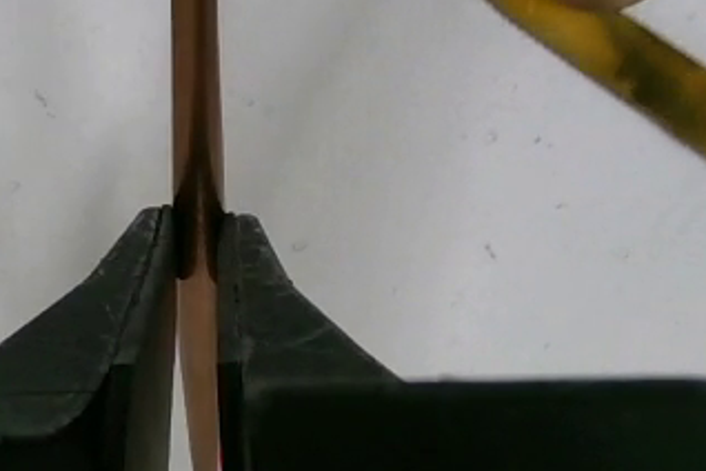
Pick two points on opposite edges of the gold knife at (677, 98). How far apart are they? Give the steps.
Real span: about 1.6 cm
Edges: (660, 125), (701, 62)
Span in the image = sqrt((701 - 660)^2 + (125 - 62)^2) = 75 px
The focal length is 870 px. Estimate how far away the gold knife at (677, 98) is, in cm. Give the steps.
Distance = focal length * real span / span in the image = 870 * 1.6 / 75 = 18.6 cm
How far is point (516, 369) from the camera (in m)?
0.22
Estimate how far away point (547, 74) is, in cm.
18.9
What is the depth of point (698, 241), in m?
0.20
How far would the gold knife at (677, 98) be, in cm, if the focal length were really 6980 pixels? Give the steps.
Distance = focal length * real span / span in the image = 6980 * 1.6 / 75 = 148.9 cm
